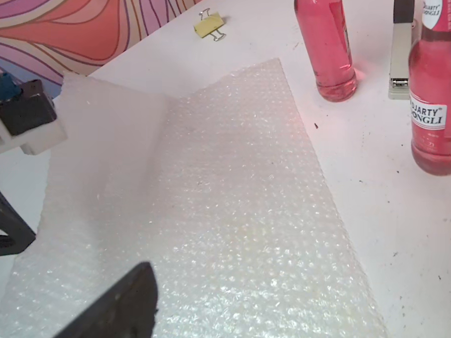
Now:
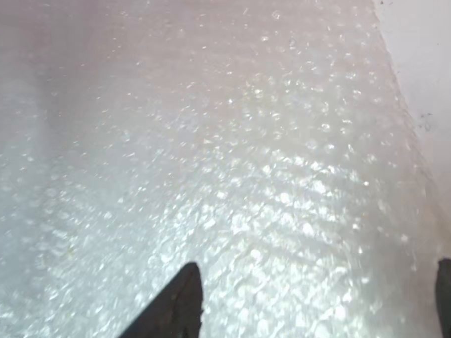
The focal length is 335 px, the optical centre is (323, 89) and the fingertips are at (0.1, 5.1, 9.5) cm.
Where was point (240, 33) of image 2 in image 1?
[249, 188]
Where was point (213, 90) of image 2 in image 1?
[232, 220]
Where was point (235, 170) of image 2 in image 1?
[248, 270]
